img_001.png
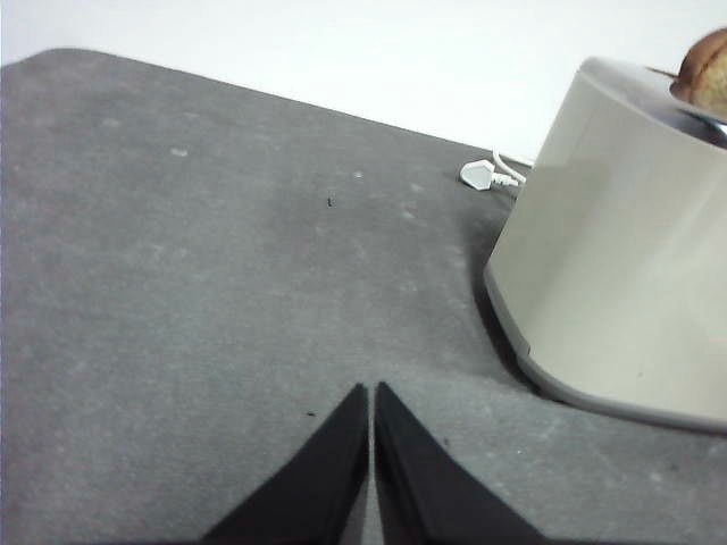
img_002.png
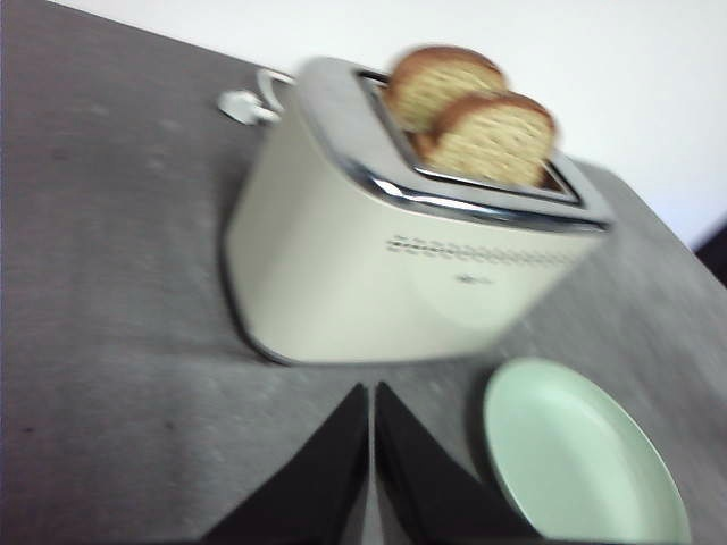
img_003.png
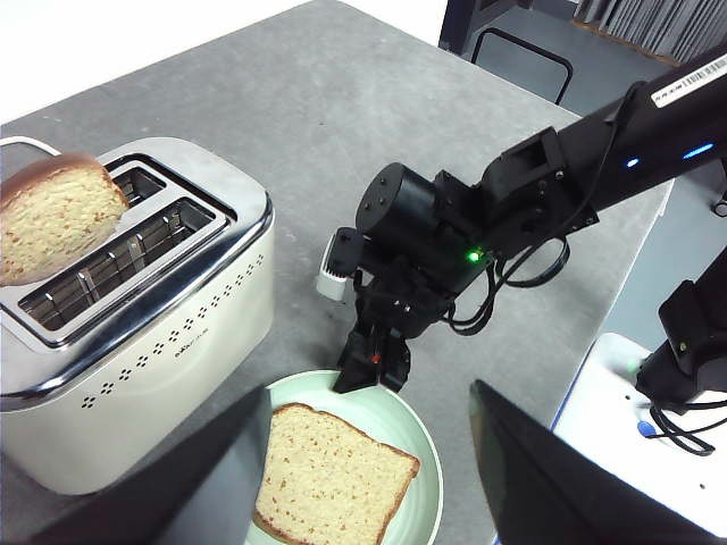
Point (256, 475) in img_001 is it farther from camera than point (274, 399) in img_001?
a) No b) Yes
a
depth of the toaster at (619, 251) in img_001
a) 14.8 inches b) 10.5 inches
b
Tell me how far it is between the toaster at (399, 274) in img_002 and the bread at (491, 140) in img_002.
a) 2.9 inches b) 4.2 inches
b
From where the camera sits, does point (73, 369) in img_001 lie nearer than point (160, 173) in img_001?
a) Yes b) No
a
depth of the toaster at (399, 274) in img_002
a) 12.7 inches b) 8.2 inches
a
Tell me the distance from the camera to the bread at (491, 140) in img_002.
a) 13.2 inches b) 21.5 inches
a
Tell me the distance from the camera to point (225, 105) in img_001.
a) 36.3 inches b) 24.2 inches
b
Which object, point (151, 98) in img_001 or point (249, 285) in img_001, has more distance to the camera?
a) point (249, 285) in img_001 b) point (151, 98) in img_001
b
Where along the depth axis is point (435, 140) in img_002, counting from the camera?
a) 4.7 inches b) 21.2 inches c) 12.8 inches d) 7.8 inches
c
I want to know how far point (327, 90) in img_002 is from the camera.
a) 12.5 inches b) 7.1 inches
a
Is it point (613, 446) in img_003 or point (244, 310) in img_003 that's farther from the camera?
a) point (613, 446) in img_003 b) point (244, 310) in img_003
a
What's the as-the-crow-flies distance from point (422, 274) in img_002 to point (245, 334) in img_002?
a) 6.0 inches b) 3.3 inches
a
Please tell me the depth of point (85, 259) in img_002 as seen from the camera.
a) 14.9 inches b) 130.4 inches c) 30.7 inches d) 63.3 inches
a
